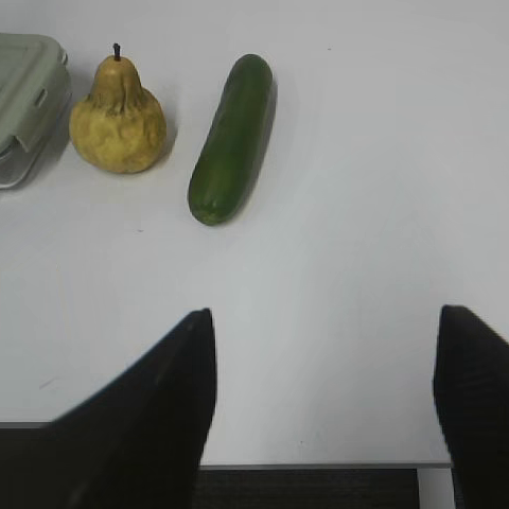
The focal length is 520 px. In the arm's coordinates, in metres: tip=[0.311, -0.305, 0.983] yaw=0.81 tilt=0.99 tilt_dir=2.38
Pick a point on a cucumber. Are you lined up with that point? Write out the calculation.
Cucumber: pixel (230, 139)
Spot straight below the gripper: (320, 477)
Offset right in the picture ≈ -0.068 m
Offset up in the picture ≈ 0.236 m
Picture right, in the arm's axes = (cos(yaw), sin(yaw)) = (cos(0.81), sin(0.81)) = (0.689, 0.724)
Picture up, in the arm's axes = (-sin(yaw), cos(yaw)) = (-0.724, 0.689)
Move = offset right · picture right + offset up · picture up = -0.068 · (0.689, 0.724) + 0.236 · (-0.724, 0.689) = (-0.218, 0.113) m
New position = tip + move = (0.311, -0.305) + (-0.218, 0.113) = (0.093, -0.192) m
Distance to move = √((-0.218)² + 0.113²) = 0.246 m
Lined up (within 0.02 m)? 0.246 ≥ 0.02, so no
